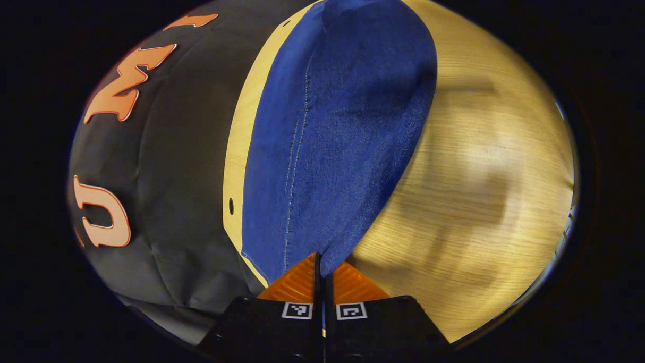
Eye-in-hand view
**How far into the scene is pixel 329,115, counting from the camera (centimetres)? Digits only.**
15.6

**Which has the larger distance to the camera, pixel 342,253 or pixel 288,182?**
pixel 288,182

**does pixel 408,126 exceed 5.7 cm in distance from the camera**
yes

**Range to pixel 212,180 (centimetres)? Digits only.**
47.3

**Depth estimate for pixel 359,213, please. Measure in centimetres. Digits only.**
12.9

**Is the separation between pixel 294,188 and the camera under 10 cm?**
no

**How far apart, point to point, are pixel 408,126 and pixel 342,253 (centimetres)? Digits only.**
12.0

